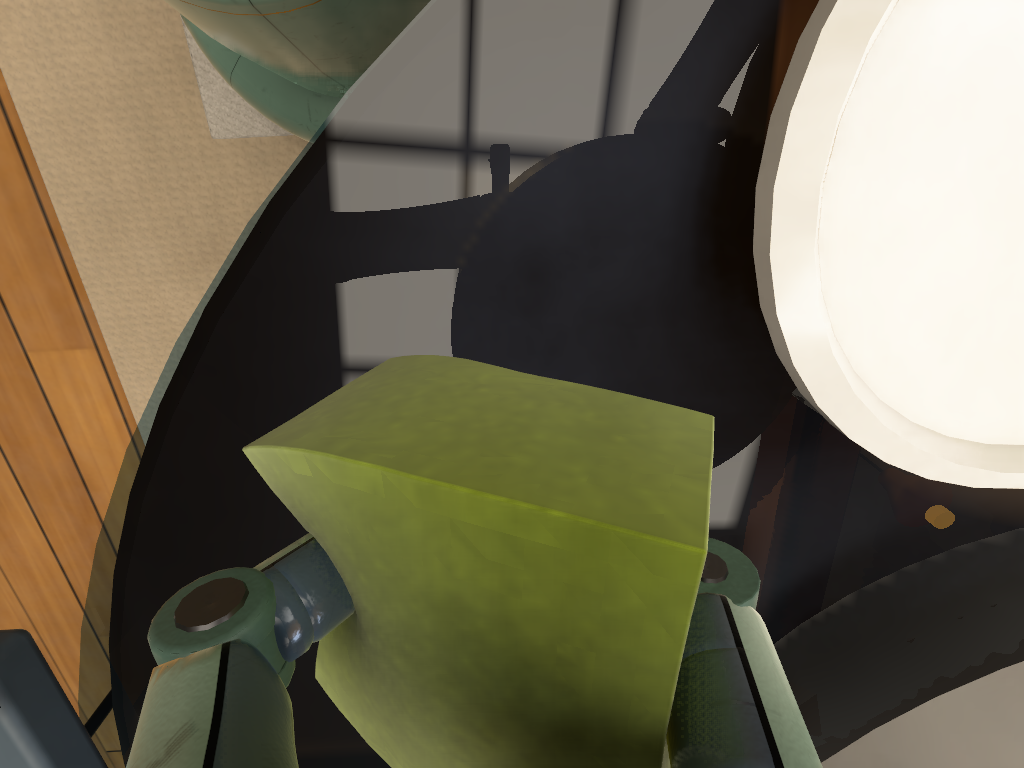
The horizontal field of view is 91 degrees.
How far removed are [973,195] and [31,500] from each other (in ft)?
5.167

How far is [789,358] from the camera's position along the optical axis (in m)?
0.182

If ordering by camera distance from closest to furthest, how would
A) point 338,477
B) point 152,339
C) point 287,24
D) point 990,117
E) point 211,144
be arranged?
point 338,477 < point 990,117 < point 287,24 < point 211,144 < point 152,339

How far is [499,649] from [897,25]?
0.648 ft

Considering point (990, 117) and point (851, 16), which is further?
point (990, 117)

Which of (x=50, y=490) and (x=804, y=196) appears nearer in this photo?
(x=804, y=196)

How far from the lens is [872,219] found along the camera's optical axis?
171 millimetres

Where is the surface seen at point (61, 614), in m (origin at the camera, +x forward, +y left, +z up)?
(1.245, 1.113, -0.569)

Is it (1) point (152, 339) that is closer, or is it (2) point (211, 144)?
(2) point (211, 144)

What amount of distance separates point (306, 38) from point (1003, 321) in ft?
1.669

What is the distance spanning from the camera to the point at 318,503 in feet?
0.178

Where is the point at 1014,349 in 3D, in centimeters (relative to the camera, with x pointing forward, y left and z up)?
(19.3, -19.3, 1.3)

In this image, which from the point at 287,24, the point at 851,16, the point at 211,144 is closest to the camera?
the point at 851,16

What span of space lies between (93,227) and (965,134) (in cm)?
115.2

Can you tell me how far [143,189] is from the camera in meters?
0.860

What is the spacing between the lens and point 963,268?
0.181 meters

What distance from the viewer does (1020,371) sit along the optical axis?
197 mm

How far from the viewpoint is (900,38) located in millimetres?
148

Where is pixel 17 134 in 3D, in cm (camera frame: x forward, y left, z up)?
(83.7, 82.1, 41.4)

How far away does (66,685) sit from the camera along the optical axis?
1342mm

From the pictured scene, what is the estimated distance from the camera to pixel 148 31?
2.536 ft

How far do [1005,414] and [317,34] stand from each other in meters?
0.523

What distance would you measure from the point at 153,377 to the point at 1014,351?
1.203 meters
